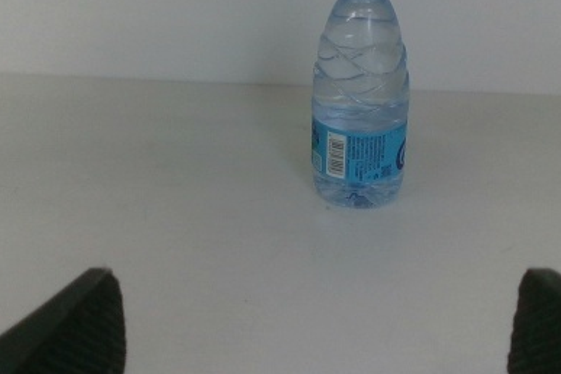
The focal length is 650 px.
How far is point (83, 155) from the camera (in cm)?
52.7
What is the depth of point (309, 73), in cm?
64.9
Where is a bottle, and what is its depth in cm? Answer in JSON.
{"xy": [360, 71], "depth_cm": 40.8}
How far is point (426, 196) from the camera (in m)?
0.463
